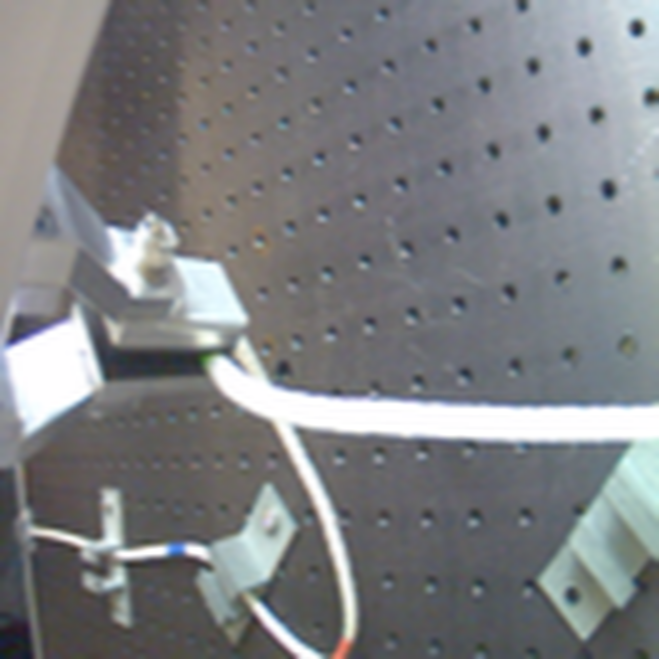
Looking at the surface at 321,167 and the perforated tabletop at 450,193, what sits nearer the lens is the perforated tabletop at 450,193.
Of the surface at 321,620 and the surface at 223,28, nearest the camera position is the surface at 321,620.
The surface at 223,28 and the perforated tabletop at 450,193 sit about 8.1in from each other.
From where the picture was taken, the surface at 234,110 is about 13.6in away.
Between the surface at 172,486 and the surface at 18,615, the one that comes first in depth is the surface at 172,486.
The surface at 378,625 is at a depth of 10.6in.
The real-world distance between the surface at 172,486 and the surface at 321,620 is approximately 5.8in.
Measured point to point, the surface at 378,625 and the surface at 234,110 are 10.1in apart.
